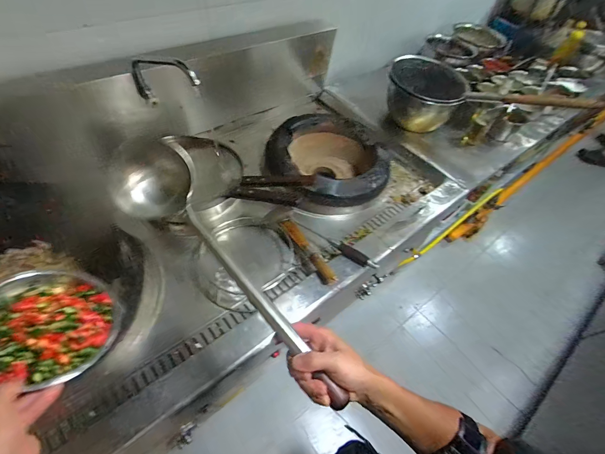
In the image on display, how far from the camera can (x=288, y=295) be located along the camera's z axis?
70.3cm

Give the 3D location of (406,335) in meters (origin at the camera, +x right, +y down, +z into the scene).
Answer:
(0.464, 0.487, 1.357)

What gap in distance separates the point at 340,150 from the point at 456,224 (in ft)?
2.672

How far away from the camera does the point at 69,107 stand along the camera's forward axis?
0.948 meters

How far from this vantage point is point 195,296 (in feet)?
2.407

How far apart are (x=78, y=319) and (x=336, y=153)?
89.3 centimetres

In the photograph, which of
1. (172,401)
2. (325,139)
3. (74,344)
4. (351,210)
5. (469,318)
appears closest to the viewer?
(74,344)

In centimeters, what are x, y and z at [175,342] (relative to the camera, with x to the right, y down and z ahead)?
(-28.1, 25.4, 67.0)

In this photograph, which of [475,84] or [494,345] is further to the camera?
[494,345]

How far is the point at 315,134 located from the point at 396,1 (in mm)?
779

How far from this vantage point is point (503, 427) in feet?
3.966

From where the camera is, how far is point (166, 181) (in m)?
0.457

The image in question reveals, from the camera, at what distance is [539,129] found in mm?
1141

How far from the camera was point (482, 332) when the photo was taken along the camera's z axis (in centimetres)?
136.8

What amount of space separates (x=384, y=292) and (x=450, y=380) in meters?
0.444

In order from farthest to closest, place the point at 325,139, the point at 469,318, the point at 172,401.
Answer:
the point at 469,318
the point at 325,139
the point at 172,401

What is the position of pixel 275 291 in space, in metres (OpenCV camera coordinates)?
(-0.068, 0.161, 0.756)

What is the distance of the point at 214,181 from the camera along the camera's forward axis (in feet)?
2.915

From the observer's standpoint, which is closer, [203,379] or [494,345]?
[203,379]

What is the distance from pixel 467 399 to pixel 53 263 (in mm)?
1499

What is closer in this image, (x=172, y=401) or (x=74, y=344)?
(x=74, y=344)

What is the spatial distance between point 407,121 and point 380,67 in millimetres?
605

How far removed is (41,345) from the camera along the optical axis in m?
0.351
